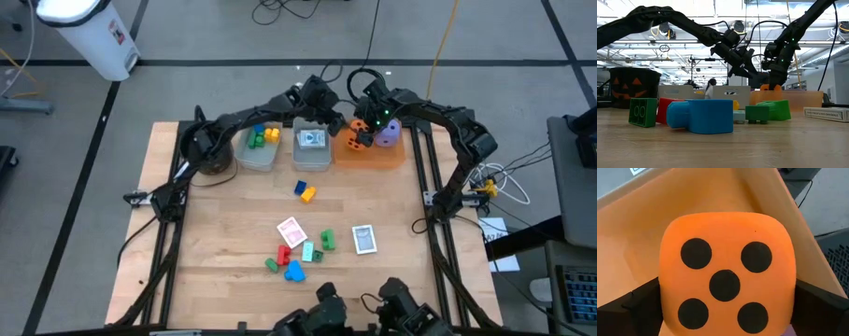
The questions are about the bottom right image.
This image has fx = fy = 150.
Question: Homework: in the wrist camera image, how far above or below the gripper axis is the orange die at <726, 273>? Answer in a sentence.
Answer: You need 1.8 centimetres up.

